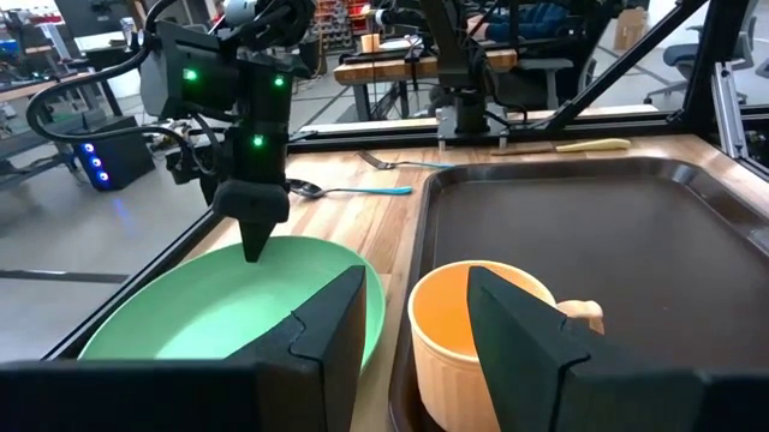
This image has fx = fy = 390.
Input: Moving the cup at (447, 310) horizontally to reach the plate at (230, 330): right or left?
Output: left
Input: do the fingertips overshoot the cup at (447, 310) when the gripper goes 2 in forward?
Output: no
